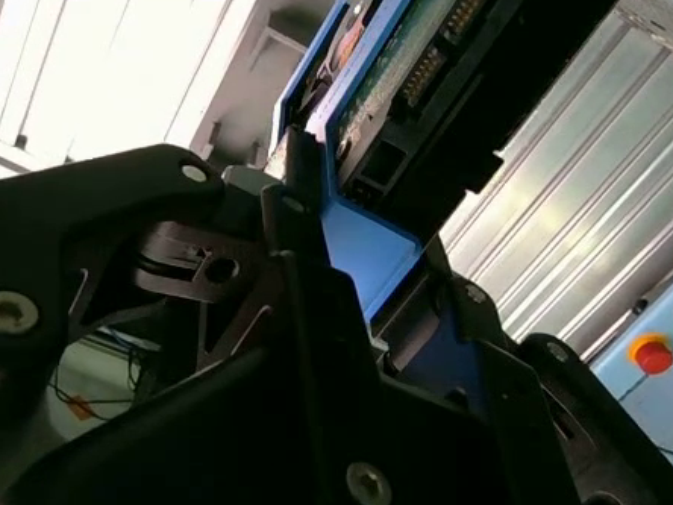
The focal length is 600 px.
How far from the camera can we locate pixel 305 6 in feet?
1.357

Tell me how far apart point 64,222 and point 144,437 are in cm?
3.4

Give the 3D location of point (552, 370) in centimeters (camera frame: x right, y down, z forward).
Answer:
(4.2, 2.3, 11.9)

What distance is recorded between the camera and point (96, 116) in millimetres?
456

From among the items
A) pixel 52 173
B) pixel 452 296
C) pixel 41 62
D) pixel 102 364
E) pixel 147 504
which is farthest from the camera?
pixel 102 364

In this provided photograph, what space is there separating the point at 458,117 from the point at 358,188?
0.085ft

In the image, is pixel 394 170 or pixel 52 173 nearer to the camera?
pixel 52 173

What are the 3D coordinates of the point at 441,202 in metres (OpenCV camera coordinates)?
(0.023, -0.011, 0.130)

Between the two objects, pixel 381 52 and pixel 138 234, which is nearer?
pixel 138 234

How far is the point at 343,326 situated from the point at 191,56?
15.57 inches

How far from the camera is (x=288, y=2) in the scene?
41.3cm

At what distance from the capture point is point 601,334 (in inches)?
23.50

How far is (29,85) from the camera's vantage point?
0.441 meters

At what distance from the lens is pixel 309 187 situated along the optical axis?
12.9 cm

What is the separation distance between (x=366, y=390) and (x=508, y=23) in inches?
2.90

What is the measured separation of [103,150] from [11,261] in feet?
1.422

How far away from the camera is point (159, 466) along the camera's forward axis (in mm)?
63

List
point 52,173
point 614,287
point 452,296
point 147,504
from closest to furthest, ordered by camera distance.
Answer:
1. point 147,504
2. point 52,173
3. point 452,296
4. point 614,287

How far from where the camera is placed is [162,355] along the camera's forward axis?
4.329ft

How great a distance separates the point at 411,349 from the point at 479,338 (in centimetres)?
2.0

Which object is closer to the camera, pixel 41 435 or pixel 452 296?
pixel 41 435

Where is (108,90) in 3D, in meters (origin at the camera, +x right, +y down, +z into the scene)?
(-0.174, -0.124, 0.446)

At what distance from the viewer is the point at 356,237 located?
0.429 ft
